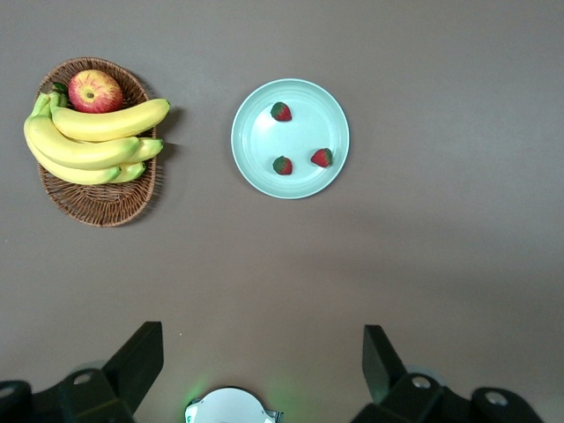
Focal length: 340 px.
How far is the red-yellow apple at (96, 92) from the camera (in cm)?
50.6
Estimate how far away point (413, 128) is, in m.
0.59
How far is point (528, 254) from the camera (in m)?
0.64
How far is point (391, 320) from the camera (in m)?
0.67
